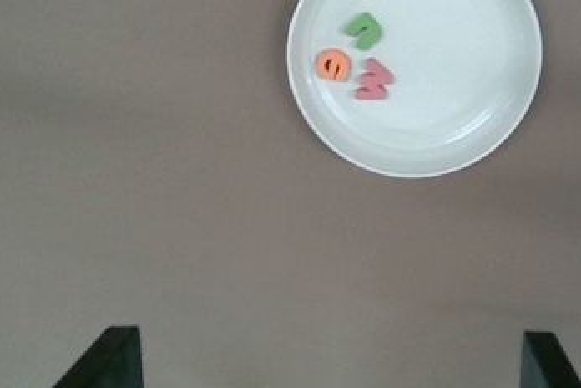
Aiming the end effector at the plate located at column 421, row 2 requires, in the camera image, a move up.
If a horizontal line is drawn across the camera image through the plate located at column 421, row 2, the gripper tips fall below it.
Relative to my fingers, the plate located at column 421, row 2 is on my right.
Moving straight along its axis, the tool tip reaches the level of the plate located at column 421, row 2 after 0.36 metres.
